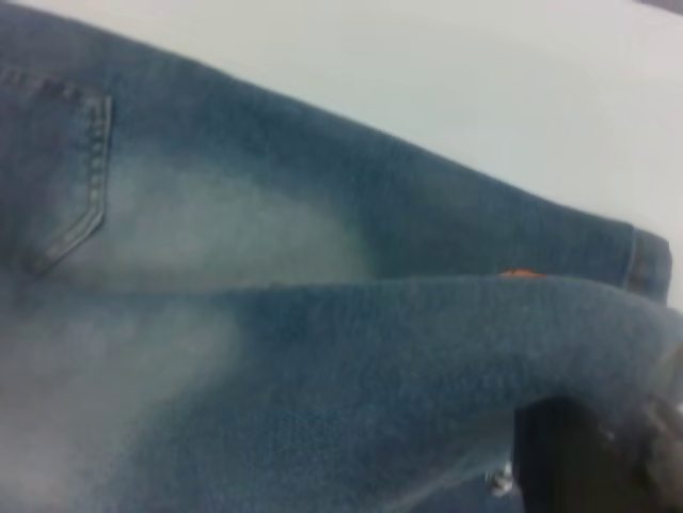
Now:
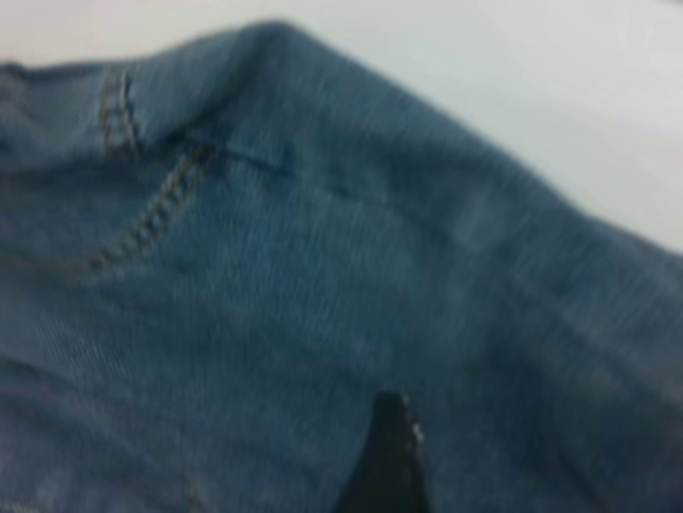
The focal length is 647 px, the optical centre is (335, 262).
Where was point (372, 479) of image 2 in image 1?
on the gripper
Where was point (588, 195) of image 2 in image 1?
[224, 62]
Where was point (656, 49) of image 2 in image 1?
out of view
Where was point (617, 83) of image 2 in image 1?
out of view
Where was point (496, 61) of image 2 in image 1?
out of view
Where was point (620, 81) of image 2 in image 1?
out of view
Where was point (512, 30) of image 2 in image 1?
out of view
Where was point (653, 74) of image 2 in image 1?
out of view
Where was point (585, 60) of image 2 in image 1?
out of view
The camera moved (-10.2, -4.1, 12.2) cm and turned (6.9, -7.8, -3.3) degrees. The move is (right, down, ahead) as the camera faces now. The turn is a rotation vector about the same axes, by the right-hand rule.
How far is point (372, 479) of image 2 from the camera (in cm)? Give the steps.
Match in image 1: it moves with the camera, so can't triangulate
Estimated depth ≈ 9.2 cm
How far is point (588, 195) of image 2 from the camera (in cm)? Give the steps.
Match in image 1: (224, 62)
Lens distortion: small
Without the rotation = (224, 62) rotated by (-6.9, 7.8, 3.3) degrees = (324, 143)
Disparity in x = 324 − 588 = -264 px
Pixels from centre = 324 − 335 = -11 px
Depth = (focal length × move right − pixels from centre × move ahead) ÷ disparity = (647 × (-10.2) − (-11) × 12.2) ÷ (-264) = (-6599.4 − (-134.2)) ÷ (-264) = -6465.2 ÷ (-264) = 24.5 cm
